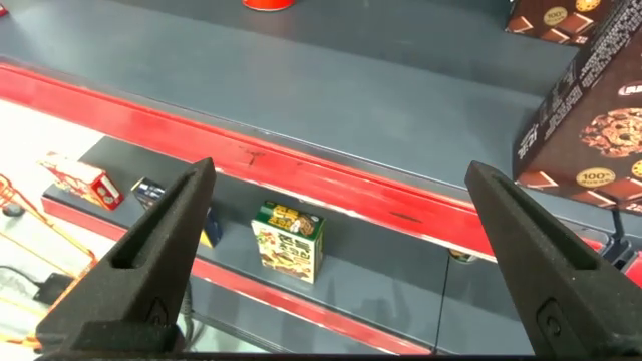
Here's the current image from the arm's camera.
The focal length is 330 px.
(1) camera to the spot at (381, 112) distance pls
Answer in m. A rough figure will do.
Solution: Its depth is about 0.31 meters.
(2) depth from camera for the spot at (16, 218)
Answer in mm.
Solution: Roughly 1334 millimeters from the viewpoint.
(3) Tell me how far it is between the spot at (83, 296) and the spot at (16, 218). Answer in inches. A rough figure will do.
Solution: Somewhere around 69 inches.
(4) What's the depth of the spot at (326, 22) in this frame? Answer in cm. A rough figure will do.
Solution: Estimated at 40 centimeters.
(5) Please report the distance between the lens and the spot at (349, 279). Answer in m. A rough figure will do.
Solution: Approximately 0.61 meters.
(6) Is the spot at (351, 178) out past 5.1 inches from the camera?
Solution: yes
